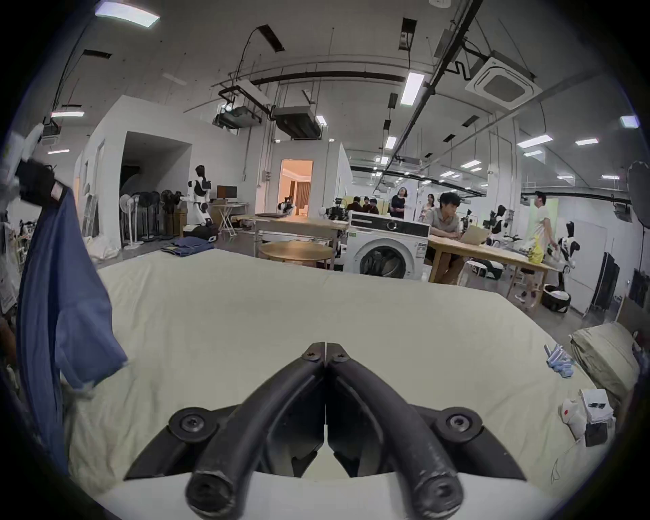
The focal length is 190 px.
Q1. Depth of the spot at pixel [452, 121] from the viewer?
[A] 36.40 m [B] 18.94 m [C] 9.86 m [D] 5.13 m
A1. [D] 5.13 m

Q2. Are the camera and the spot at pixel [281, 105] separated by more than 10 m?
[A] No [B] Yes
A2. [A] No

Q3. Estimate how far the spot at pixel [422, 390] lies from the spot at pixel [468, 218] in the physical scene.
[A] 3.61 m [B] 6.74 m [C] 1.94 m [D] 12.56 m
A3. [B] 6.74 m

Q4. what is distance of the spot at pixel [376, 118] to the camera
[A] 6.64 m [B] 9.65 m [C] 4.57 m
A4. [A] 6.64 m

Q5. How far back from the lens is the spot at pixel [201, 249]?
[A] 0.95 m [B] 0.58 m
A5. [A] 0.95 m

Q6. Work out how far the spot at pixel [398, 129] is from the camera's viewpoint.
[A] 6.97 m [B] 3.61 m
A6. [A] 6.97 m

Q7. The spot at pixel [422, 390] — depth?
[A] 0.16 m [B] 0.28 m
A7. [B] 0.28 m

